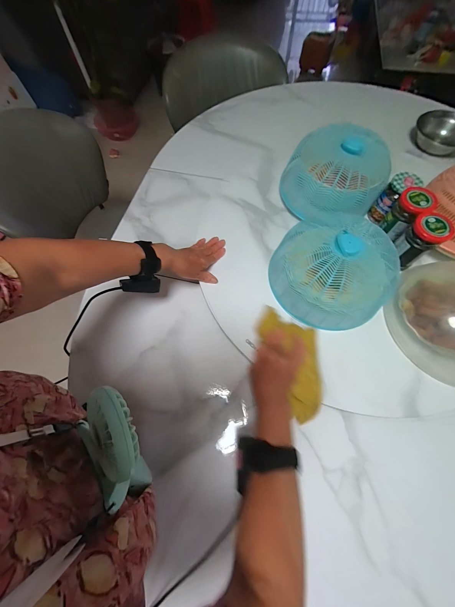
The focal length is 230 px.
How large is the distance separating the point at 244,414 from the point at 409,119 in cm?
105.2

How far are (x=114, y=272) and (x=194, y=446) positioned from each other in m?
0.33

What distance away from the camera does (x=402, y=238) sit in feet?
1.48

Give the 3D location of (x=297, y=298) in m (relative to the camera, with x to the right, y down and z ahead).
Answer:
(0.138, -0.010, 0.448)

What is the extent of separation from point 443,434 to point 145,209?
0.84 m

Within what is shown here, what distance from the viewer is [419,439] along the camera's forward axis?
0.43 m

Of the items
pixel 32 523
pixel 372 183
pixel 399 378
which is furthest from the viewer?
pixel 372 183

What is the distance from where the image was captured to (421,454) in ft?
1.36

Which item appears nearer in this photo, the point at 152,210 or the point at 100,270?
the point at 100,270

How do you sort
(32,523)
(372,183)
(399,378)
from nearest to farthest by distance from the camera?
1. (32,523)
2. (399,378)
3. (372,183)

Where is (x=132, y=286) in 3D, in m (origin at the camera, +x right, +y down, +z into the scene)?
(-0.175, -0.031, 0.418)

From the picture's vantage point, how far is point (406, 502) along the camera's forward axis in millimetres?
384

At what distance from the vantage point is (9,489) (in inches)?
5.69

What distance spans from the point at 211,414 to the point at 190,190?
1.973 feet

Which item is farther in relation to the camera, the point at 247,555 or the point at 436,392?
the point at 436,392

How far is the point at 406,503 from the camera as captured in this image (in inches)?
15.10

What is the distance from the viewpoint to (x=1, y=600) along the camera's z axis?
111 mm

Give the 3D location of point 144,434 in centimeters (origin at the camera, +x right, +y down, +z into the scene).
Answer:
(-15.5, 24.5, 42.4)

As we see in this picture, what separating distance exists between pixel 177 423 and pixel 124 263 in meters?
0.30

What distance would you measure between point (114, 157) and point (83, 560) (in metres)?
2.36

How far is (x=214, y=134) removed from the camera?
0.74 meters

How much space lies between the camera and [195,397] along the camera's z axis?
0.45m

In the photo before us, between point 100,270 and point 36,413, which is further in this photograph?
point 100,270
